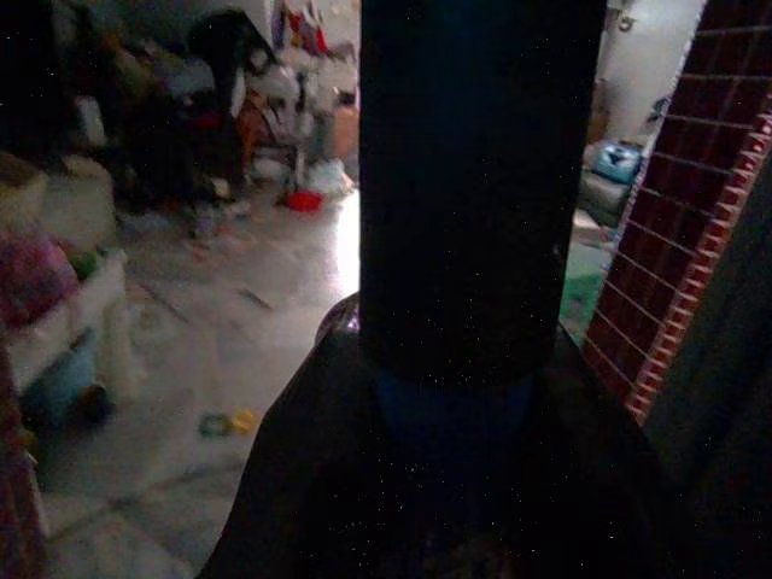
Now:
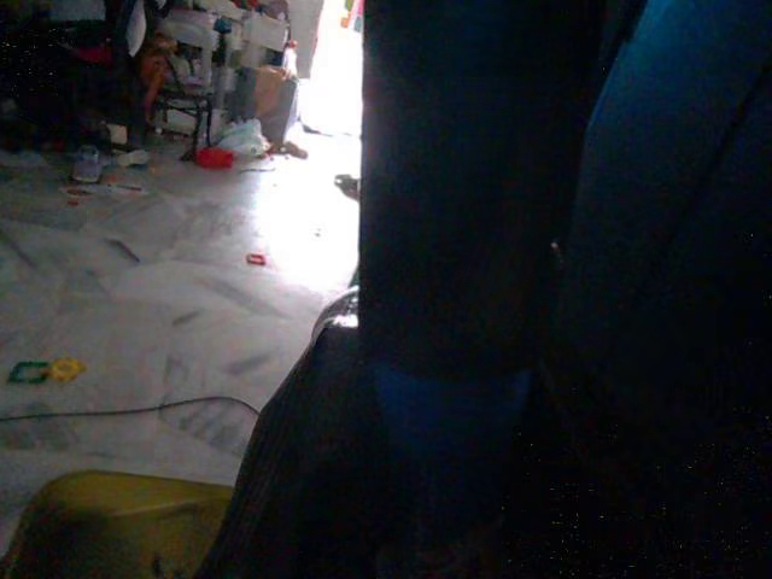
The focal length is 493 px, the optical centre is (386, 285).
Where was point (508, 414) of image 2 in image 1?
on the gripper
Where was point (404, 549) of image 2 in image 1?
out of view
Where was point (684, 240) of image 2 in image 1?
out of view
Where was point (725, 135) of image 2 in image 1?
out of view
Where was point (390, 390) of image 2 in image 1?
on the gripper
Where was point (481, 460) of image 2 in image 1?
on the gripper
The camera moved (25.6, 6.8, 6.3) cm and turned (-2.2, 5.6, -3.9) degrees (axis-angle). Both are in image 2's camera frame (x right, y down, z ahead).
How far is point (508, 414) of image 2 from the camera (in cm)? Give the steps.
Same point in image 1: it moves with the camera, so can't triangulate
Depth by eye ≈ 6.1 cm
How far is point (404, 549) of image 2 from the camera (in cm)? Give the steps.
Same point in image 1: out of view, so can't triangulate
Depth by eye ≈ 6.4 cm
